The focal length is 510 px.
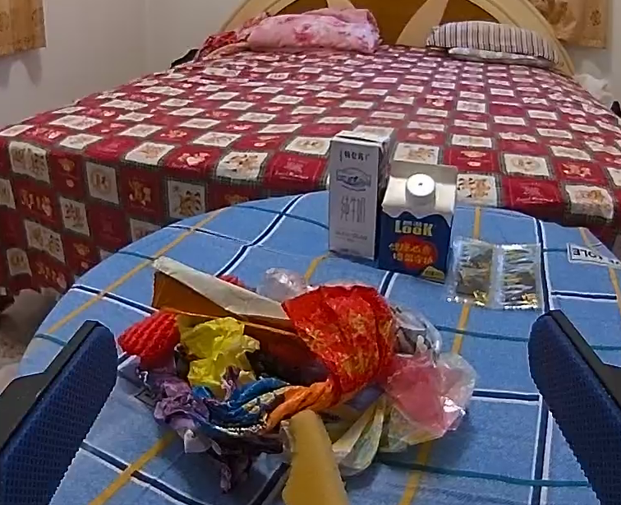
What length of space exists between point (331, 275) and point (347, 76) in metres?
1.305

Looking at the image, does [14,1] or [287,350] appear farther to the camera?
[14,1]

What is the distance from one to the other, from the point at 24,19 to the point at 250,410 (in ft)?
7.478

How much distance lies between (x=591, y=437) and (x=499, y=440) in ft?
0.873

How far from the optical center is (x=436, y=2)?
7.619 ft

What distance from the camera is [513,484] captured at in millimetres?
280

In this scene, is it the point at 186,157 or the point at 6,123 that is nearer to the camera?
the point at 186,157

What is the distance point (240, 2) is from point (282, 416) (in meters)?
2.827

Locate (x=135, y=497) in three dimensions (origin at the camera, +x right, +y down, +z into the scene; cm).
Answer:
(-10.3, 15.0, 26.8)

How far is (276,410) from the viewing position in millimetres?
272

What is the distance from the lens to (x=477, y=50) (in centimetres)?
205.2

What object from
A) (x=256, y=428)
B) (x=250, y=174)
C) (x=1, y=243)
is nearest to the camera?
(x=256, y=428)

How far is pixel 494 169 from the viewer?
0.790m

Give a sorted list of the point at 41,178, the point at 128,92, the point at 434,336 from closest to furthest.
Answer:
the point at 434,336
the point at 41,178
the point at 128,92

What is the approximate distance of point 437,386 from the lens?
0.304m

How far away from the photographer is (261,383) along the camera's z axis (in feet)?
0.915

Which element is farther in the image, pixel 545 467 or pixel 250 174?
pixel 250 174

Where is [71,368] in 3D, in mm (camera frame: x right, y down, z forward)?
(-46, 24, 90)

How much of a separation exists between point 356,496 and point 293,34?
2187 mm

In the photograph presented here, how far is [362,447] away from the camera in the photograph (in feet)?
0.973

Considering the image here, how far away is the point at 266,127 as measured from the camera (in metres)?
1.034

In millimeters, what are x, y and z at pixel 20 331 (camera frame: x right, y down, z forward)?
(-843, 256, 1304)

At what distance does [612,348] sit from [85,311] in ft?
1.532
